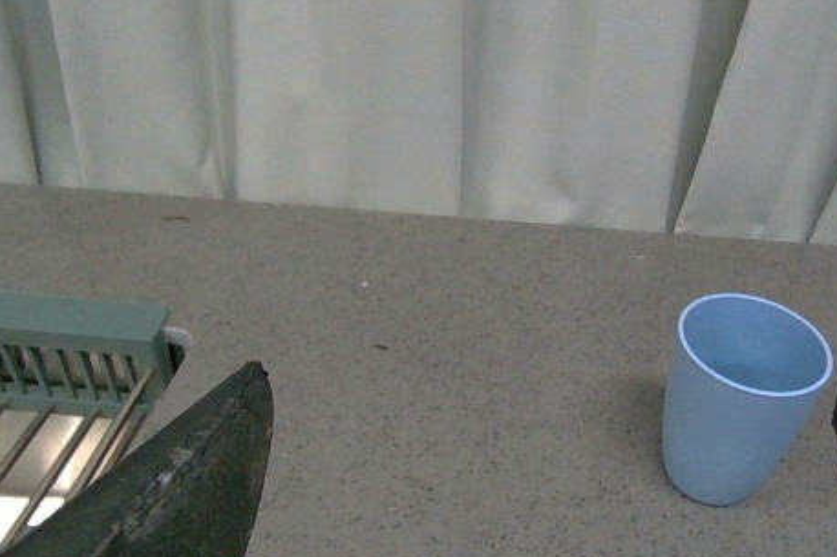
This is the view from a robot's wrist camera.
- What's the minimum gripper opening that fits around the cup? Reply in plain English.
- That'd be about 7.3 centimetres.
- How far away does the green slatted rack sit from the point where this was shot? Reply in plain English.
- Approximately 50.3 centimetres.
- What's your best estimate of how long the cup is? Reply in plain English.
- About 12.0 centimetres.
